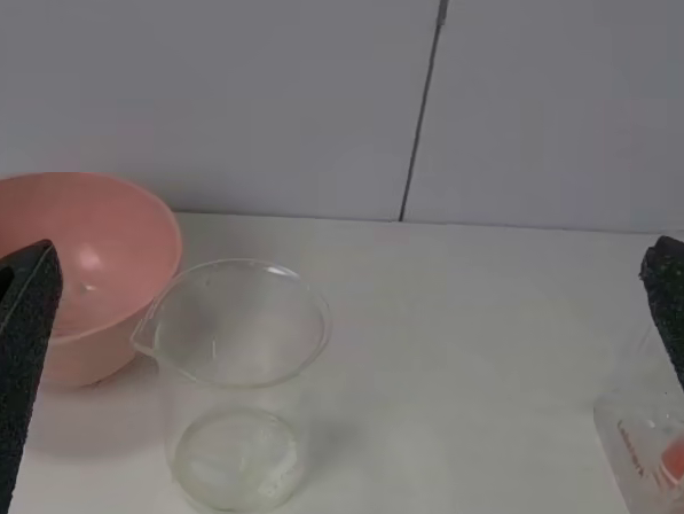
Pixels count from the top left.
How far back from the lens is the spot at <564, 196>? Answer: 57.0 centimeters
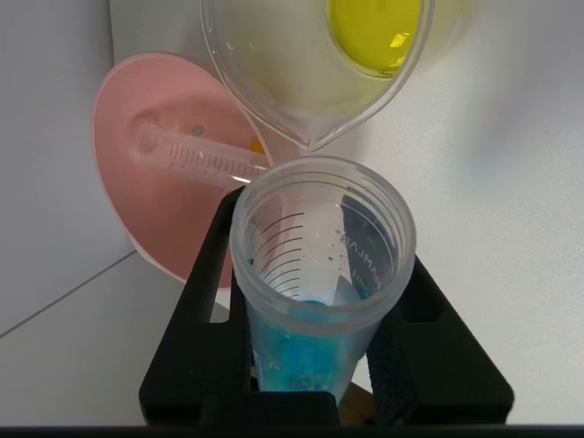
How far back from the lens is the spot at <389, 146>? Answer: 24.9 centimeters
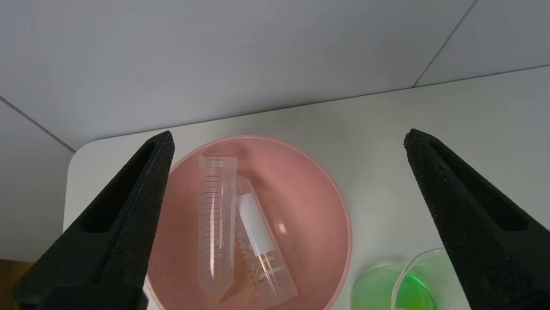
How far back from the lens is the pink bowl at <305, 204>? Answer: 25.9 centimeters
